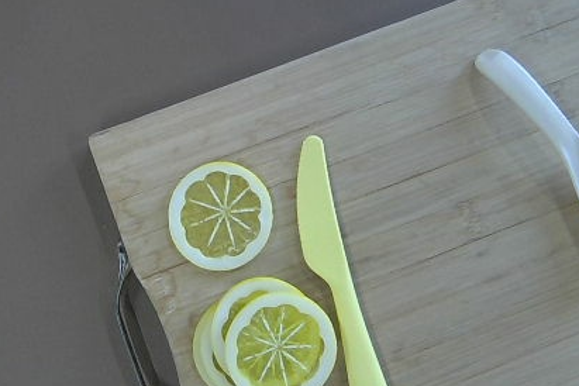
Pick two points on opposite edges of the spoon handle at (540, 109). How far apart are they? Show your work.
Real span ≈ 6.9 cm
Opposite edges: (484, 51), (573, 143)
Span in pixels = √((573 - 484)² + (143 - 51)²) = 128 px
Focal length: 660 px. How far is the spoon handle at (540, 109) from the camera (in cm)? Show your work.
Distance = focal length · real span / span in pixels = 660 · 6.9 / 128 = 35.6 cm
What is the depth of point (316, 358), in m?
0.341
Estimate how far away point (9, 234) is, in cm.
37.2
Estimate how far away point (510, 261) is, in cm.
36.5
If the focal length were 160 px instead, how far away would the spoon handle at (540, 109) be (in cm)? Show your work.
Distance = focal length · real span / span in pixels = 160 · 6.9 / 128 = 8.6 cm
